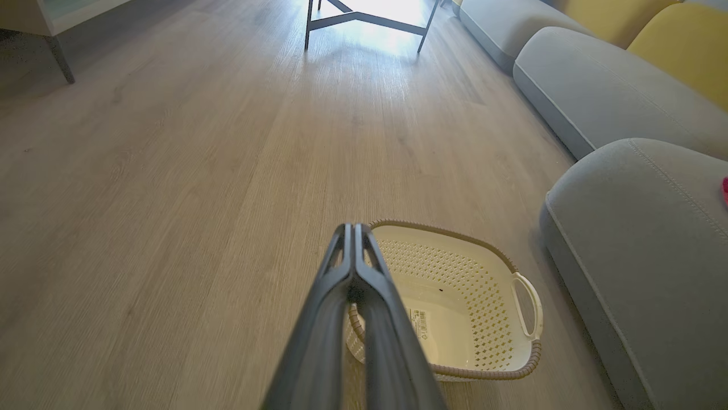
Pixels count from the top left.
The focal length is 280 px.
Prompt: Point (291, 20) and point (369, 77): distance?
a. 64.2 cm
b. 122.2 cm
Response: a

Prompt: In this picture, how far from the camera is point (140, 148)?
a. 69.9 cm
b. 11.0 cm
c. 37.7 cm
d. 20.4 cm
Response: a

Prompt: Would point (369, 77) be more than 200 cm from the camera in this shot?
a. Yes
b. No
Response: b

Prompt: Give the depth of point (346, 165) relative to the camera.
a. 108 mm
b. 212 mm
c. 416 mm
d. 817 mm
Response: d

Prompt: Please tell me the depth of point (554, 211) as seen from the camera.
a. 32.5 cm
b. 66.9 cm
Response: b

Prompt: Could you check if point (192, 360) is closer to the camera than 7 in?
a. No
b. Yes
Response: a

